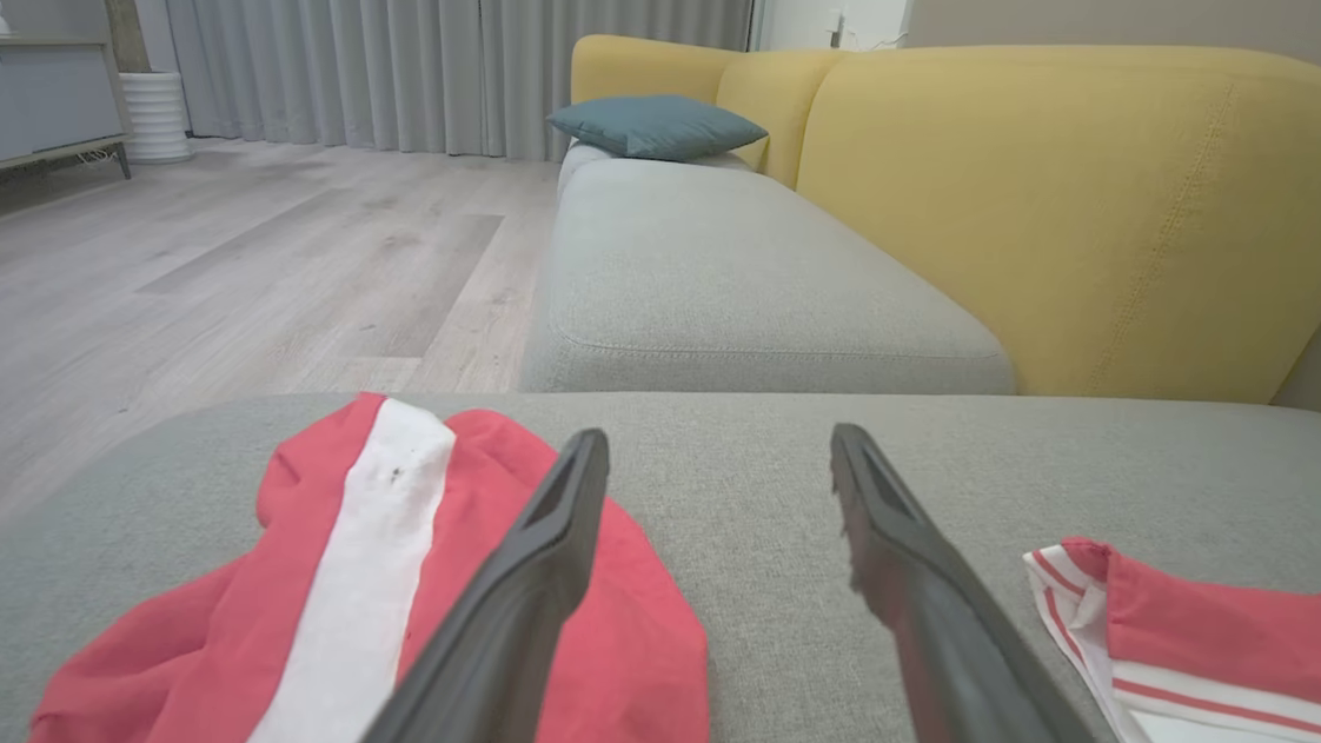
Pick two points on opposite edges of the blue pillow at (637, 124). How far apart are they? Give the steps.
Actual size: about 64.7 cm
Opposite edges: (549, 117), (765, 135)
Size in pixels = sqrt((765 - 549)^2 + (135 - 117)^2) = 217 px
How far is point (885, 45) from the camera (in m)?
1.727
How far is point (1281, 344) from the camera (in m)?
0.639
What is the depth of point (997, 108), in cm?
79.0
